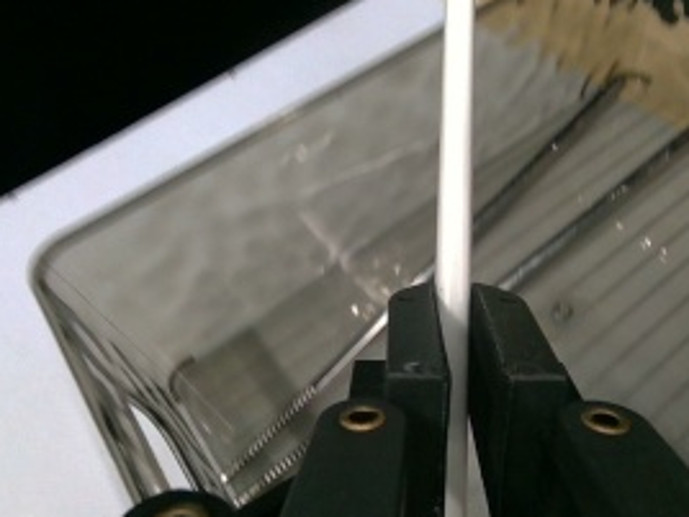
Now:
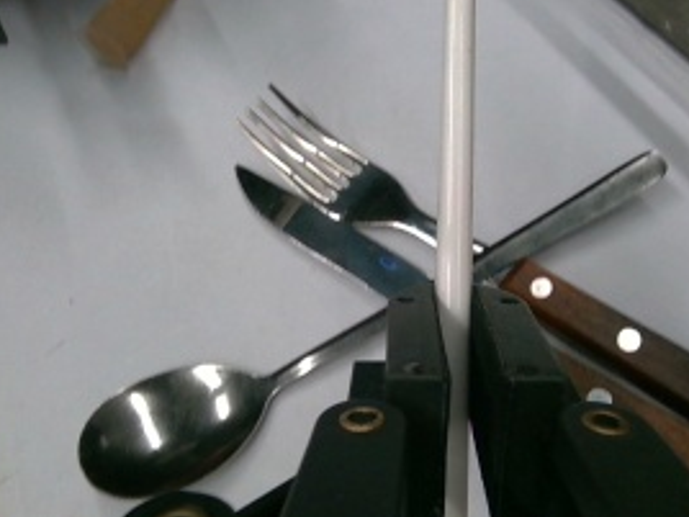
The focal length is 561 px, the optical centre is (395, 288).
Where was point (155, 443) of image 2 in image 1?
out of view
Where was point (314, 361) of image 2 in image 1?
out of view
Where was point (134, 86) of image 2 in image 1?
out of view
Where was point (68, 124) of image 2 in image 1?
out of view
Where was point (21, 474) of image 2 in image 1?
out of view
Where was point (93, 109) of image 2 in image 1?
out of view
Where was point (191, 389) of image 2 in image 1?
out of view
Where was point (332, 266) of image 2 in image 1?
out of view
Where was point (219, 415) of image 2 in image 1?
out of view
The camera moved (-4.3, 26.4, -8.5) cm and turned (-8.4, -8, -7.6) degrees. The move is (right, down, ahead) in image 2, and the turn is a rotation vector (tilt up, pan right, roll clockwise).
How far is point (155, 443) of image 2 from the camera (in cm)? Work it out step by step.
In image 1: out of view, so can't triangulate
Depth by eye ≈ 15.3 cm
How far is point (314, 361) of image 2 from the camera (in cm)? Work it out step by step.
In image 1: out of view, so can't triangulate
Depth by eye ≈ 16.6 cm
